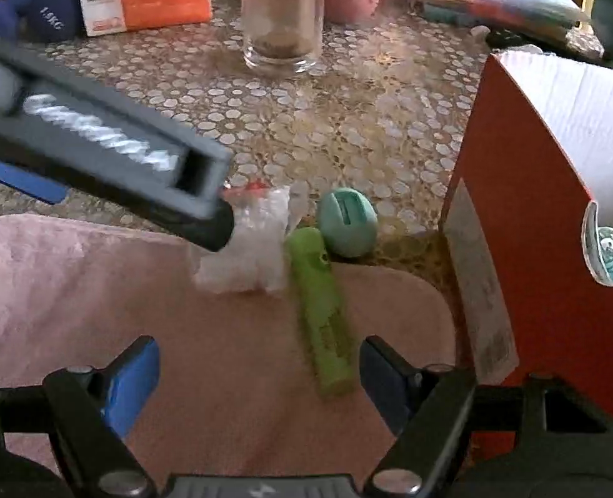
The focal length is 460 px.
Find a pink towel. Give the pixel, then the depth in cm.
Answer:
(153,317), 20.5 cm

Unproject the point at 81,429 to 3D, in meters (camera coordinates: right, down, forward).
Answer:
(-0.035, 0.030, 0.065)

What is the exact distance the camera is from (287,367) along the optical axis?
7.60 inches

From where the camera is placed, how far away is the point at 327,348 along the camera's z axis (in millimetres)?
189

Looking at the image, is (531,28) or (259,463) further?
(531,28)

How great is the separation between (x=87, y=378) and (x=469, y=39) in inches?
19.26

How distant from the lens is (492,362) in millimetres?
179

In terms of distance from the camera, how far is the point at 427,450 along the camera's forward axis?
0.066 m

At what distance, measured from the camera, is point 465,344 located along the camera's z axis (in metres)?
0.209

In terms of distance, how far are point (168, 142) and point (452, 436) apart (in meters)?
0.093

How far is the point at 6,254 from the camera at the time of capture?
222 mm

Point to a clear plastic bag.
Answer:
[247, 242]

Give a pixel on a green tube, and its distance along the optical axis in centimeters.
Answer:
(320, 311), 19.8 centimeters

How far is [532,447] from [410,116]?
0.993 ft

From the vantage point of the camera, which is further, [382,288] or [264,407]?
[382,288]

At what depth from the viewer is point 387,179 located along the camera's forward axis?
28.5cm

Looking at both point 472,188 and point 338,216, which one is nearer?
point 472,188

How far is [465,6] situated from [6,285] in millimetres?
504

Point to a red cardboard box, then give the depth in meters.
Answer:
(533, 217), 0.152 meters

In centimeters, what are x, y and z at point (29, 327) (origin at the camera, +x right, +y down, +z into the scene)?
(-13.3, 3.9, 19.6)

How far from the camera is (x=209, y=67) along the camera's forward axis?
368 millimetres
